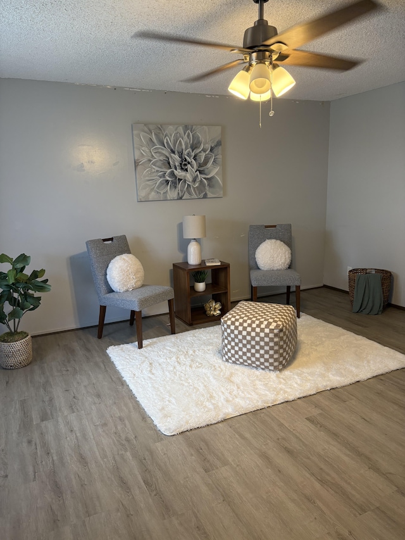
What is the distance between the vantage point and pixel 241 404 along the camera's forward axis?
2.63 m

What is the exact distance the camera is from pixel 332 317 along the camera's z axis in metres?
4.29

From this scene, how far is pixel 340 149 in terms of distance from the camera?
5090 millimetres

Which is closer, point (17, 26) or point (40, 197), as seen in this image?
point (17, 26)

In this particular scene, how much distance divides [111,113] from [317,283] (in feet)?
11.1

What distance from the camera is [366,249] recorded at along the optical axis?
15.9 feet

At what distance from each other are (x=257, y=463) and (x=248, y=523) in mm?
393

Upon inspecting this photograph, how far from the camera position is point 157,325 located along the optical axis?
4238 mm

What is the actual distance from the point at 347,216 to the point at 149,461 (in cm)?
399

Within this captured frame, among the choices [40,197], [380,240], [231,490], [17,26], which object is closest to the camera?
[231,490]

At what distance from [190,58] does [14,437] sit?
2.92 metres

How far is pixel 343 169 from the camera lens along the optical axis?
5.06 metres

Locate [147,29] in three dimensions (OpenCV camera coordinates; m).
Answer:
(-0.35, -1.52, 2.56)

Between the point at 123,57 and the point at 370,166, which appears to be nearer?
the point at 123,57

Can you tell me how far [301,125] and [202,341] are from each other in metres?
3.02

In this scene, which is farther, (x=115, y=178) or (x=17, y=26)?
(x=115, y=178)

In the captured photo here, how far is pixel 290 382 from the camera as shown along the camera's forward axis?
2.88 meters

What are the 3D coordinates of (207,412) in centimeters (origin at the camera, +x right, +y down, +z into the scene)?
(3, 90, 255)

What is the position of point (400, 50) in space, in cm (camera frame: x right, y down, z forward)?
(153, -169, 312)

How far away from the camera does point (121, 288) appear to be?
148 inches

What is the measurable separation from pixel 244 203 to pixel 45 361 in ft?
9.11

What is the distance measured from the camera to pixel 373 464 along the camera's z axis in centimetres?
207

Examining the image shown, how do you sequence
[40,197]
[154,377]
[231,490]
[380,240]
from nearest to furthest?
[231,490], [154,377], [40,197], [380,240]
